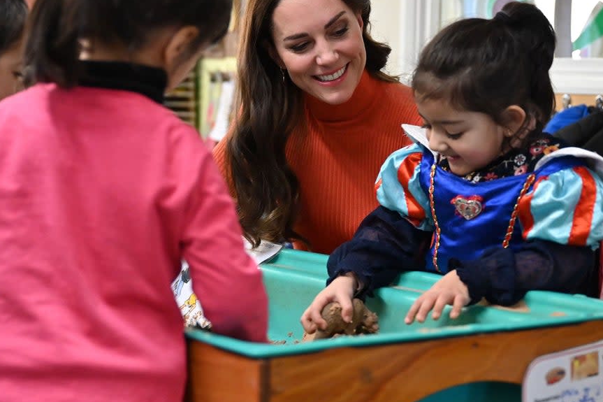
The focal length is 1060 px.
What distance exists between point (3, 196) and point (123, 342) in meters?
0.19

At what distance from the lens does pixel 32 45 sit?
3.53 ft

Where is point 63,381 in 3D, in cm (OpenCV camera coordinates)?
(-23, 17, 101)

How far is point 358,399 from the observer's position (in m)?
1.04

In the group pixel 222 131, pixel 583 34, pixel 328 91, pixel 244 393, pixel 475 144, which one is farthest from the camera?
pixel 222 131

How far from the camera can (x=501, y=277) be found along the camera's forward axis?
1.36 metres

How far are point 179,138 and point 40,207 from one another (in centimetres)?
15

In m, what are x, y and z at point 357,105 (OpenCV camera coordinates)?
(0.11, -0.19, 2.11)

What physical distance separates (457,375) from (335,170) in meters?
1.04

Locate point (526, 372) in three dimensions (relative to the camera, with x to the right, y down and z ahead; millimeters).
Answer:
(245, 186, 1154)

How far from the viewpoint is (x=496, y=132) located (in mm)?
1490

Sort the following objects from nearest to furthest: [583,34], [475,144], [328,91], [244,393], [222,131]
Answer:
[244,393] < [475,144] < [328,91] < [583,34] < [222,131]

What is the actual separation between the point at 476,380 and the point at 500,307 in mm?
248

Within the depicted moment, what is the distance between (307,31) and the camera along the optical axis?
1.98m

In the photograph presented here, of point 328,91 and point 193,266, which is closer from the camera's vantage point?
point 193,266

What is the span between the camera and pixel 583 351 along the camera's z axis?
46.8 inches

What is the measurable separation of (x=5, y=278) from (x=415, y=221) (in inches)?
29.1

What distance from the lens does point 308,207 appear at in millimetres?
2114

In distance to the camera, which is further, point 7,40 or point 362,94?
point 362,94

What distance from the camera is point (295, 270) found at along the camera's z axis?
174 centimetres

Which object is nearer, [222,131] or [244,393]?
[244,393]

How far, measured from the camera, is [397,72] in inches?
127
